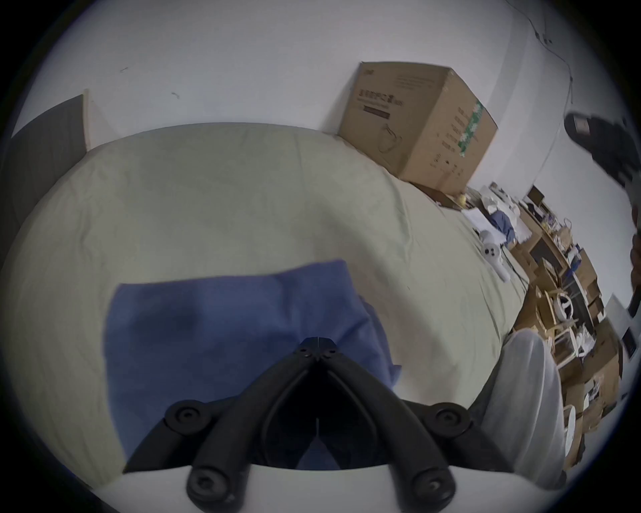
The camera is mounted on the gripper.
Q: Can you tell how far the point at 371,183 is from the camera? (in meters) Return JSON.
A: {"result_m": 0.49}
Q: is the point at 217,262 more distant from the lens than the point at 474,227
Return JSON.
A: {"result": false}
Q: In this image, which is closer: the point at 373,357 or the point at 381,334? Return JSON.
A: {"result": "point at 373,357"}
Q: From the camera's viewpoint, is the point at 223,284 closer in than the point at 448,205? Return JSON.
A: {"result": true}
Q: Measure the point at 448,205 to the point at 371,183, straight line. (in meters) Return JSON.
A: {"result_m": 0.40}
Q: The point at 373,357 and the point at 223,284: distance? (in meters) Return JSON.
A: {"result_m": 0.16}
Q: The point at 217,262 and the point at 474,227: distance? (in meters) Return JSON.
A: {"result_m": 0.81}
